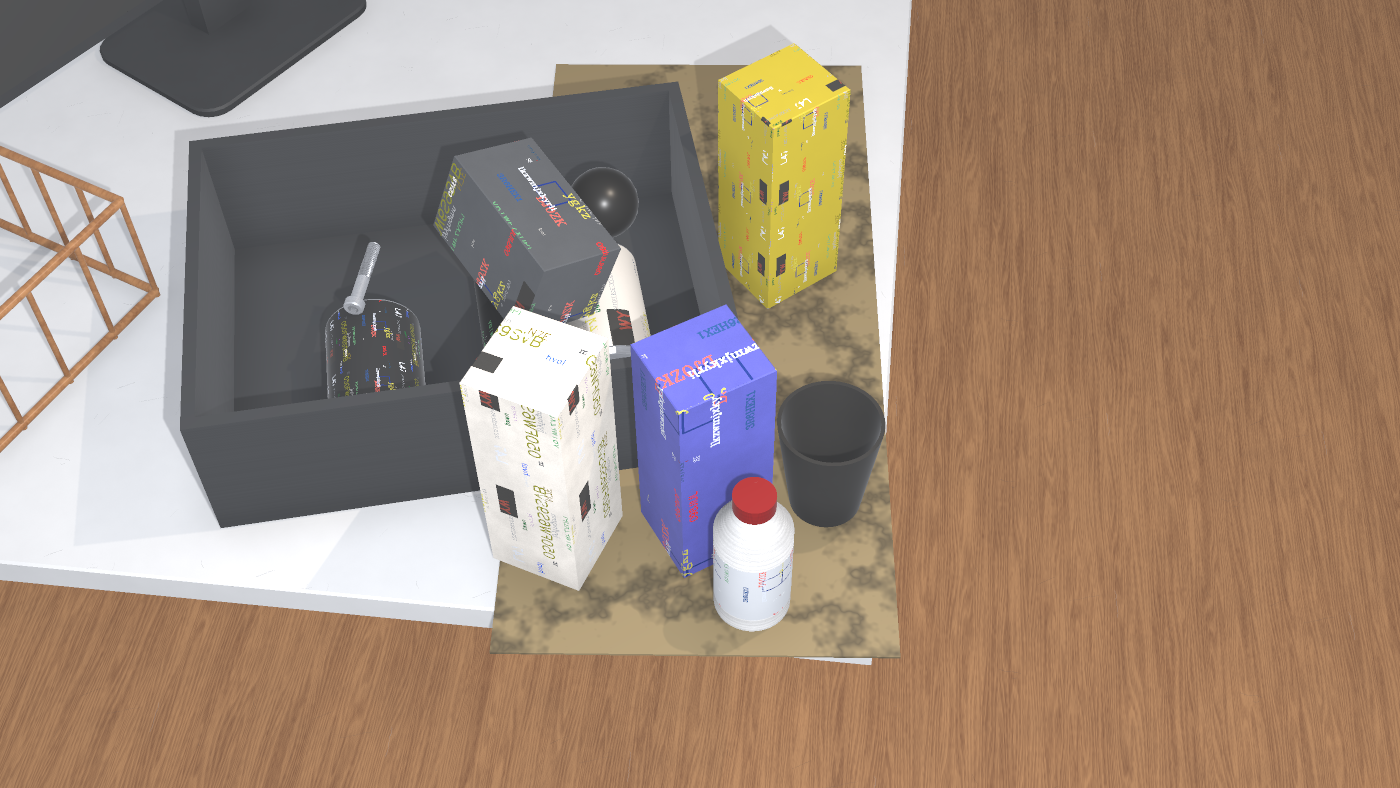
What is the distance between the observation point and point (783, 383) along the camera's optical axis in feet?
4.321

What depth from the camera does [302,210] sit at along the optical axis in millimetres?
1393

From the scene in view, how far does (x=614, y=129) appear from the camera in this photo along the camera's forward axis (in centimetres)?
138.3

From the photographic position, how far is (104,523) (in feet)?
4.069

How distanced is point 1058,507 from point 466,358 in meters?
1.121

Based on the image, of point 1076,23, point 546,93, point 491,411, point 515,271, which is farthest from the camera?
point 1076,23

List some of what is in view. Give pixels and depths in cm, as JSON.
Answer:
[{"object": "ball", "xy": [609, 198], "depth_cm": 128.2}, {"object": "box", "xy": [699, 427], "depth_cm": 107.4}]

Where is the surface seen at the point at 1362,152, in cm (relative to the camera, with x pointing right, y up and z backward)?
(106.5, 38.8, -264.4)

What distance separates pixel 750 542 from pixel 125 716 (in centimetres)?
122.7

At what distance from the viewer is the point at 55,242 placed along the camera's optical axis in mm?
1418

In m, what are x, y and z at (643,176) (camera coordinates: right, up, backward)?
(-0.049, 0.189, -1.430)

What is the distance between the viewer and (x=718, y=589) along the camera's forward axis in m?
1.156

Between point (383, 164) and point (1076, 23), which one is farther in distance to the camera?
point (1076, 23)

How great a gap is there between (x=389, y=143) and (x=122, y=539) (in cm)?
38.1

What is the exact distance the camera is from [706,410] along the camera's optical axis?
1064 mm

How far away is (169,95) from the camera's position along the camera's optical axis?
60.46 inches

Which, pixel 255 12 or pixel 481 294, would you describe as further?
pixel 255 12

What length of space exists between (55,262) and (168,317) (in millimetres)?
130
